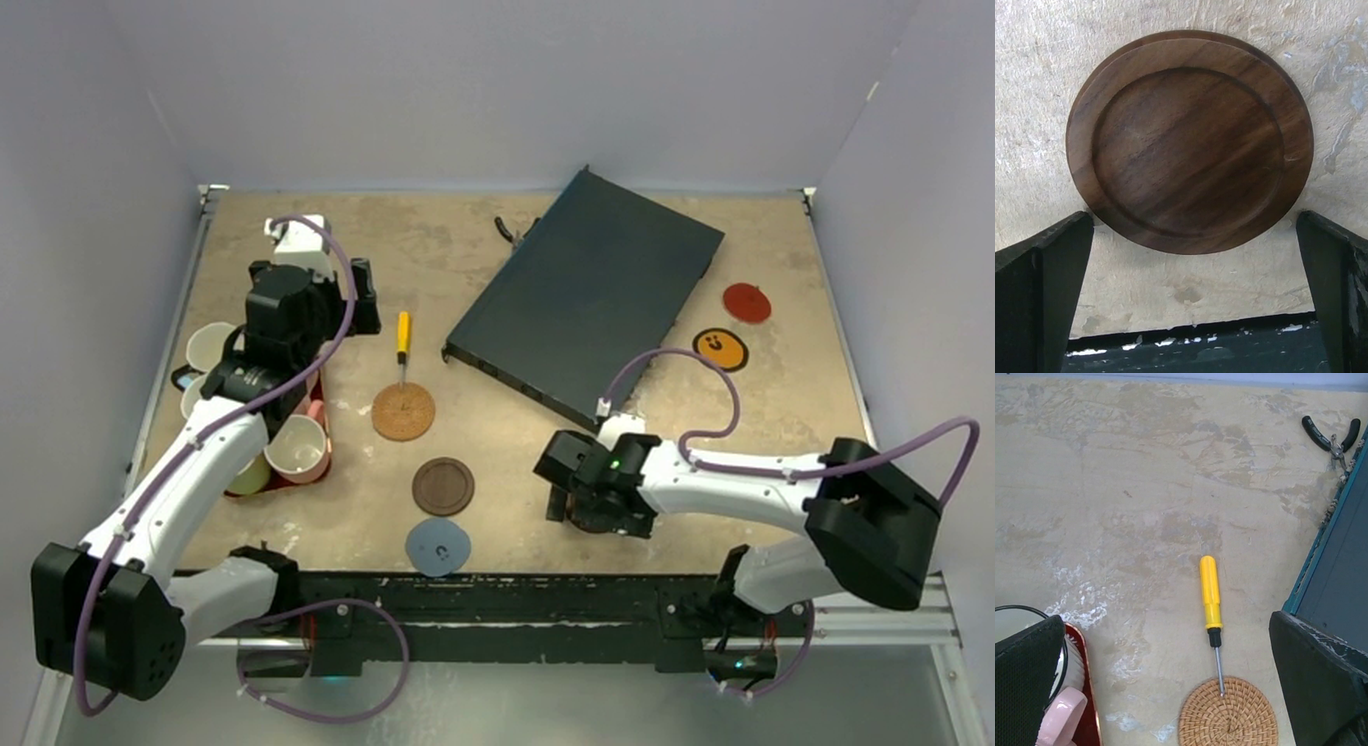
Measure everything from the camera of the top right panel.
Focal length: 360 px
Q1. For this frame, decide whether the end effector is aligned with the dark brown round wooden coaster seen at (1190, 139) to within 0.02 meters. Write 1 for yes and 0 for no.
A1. 0

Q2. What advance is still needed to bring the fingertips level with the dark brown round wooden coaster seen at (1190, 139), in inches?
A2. 0.4 inches

